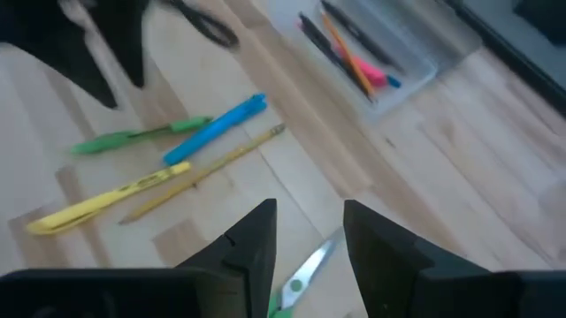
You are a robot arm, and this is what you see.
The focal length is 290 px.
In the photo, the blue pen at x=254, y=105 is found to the left of the gripper.
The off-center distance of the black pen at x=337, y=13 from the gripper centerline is 70 mm right.
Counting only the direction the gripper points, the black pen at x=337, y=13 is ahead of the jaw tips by 385 mm.
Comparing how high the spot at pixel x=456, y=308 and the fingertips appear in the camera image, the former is lower.
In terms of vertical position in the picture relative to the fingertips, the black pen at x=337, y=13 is further up.
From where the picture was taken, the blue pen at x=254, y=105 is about 326 mm away.
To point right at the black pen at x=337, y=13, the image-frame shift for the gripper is up.
